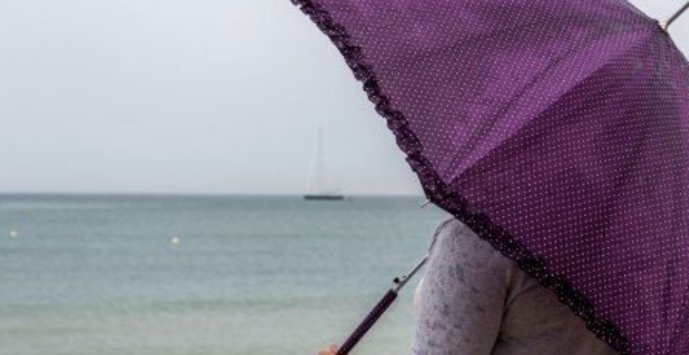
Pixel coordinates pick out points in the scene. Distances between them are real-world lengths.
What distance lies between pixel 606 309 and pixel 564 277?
0.29 ft

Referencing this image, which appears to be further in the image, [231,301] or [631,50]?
[231,301]

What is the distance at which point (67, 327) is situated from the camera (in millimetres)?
23306

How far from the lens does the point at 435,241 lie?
191 cm

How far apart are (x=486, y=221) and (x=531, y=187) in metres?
0.10

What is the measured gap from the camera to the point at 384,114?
1822mm

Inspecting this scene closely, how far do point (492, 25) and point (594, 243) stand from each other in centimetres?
40

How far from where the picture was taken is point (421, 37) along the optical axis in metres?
1.87

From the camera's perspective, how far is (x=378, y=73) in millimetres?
1849

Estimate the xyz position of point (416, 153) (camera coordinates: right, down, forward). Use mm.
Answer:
(111, -37, 1790)

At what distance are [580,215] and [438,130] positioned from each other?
25cm

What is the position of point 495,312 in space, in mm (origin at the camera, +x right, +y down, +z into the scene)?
(239, 213, 1843)

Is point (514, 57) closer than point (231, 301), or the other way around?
point (514, 57)

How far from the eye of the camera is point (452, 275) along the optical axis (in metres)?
1.84

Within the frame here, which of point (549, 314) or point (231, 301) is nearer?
point (549, 314)

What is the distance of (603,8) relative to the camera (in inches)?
80.0

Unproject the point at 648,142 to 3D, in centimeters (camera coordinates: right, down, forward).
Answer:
(49, -6, 189)

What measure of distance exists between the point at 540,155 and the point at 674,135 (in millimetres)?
289

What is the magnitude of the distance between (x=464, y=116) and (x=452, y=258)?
0.74 feet

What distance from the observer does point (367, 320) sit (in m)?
2.06

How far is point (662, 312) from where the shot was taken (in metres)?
1.83
